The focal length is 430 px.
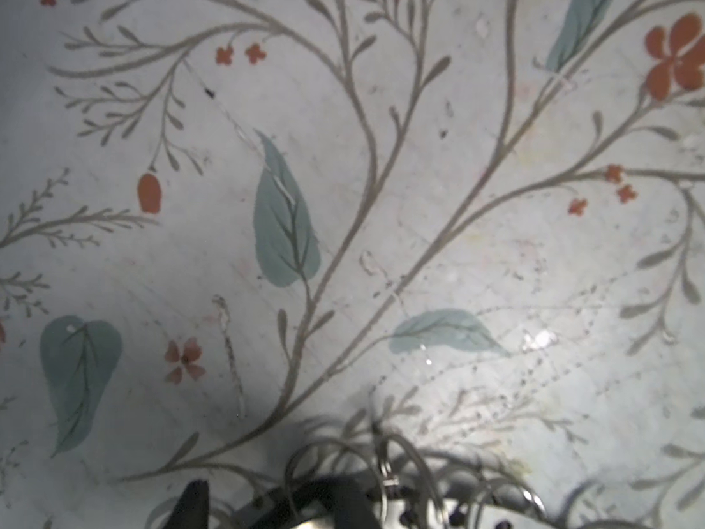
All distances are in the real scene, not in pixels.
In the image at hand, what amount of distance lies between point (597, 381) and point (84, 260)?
0.406 feet

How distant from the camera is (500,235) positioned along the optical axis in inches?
4.18

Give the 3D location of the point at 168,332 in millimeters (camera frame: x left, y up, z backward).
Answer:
(44, -15, -96)

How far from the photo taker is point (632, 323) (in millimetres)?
114

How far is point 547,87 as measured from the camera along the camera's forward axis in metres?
0.10

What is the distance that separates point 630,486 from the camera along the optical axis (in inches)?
4.73

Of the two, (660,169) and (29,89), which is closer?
(29,89)

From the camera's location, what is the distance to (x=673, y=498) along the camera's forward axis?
12.2 cm

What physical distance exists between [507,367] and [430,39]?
0.07 m

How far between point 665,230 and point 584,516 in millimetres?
67

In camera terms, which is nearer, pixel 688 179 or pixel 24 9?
pixel 24 9

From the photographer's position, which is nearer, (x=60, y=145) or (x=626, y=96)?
(x=60, y=145)

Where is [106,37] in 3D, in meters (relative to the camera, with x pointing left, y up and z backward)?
(0.054, 0.047, -0.085)

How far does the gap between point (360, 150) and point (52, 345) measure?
8.5 centimetres

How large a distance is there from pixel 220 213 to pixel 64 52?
4.8cm

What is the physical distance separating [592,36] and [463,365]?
0.07m

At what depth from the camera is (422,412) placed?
0.11m

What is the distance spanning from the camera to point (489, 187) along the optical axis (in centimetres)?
10.4

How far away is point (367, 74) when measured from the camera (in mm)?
96

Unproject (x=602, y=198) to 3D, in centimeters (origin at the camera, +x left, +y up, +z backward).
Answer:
(-5.4, 1.4, -10.9)

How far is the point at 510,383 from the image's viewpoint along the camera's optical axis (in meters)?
0.11
